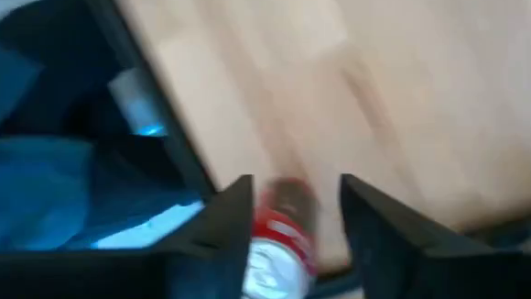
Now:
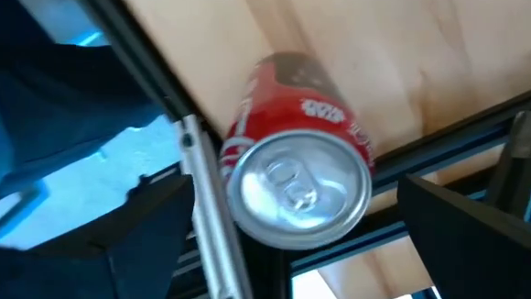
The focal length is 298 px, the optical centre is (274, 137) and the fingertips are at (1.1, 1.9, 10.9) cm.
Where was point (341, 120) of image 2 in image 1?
[298, 238]
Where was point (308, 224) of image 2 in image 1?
[275, 298]
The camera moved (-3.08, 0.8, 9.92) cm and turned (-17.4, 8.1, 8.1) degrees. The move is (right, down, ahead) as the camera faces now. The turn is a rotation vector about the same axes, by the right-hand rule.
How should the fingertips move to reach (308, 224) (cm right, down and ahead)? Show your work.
Match in image 1: (275, 298)
Lens distortion: small
Corrected for the turn = (275, 298) rotated by (17.4, -8.1, -8.1) degrees = (249, 197)
Disparity in x = 249 − 308 = -59 px
Pixels from centre = 249 − 274 = -25 px
Depth = (focal length × move right − pixels from centre × move ahead) / disparity = (298 × (-3.08) − (-25) × 9.92) / (-59) = (-917.84 − (-248)) / (-59) = -669.84 / (-59) = 11.4 cm
Right of the camera = (x − centre x) × depth / focal length = (308 − 274) × 11.4 / 298 = 1.3 cm
Down from the camera = (y − centre y) × depth / focal length = (224 − 137) × 11.4 / 298 = 3.3 cm
Offset = (right, down, depth) − fingertips = (1.3, 3.3, 11.4) − (1.1, 1.9, 10.9) = (0.2, 1.4, 0.5) cm
If I closed now, would that point be between the fingertips? maybe
